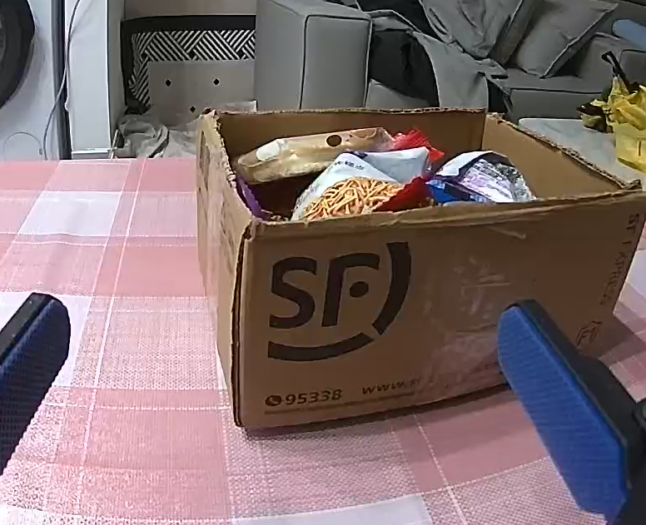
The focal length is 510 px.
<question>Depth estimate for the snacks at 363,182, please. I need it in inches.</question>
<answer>13 in</answer>
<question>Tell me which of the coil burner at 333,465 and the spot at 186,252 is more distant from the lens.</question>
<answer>not in this picture</answer>
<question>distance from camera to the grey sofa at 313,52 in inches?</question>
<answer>67 in</answer>
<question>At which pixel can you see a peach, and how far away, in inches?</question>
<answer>not found</answer>
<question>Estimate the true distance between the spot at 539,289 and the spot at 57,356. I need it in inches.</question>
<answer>11 in</answer>
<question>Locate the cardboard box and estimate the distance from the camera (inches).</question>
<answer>413,303, 11 in</answer>
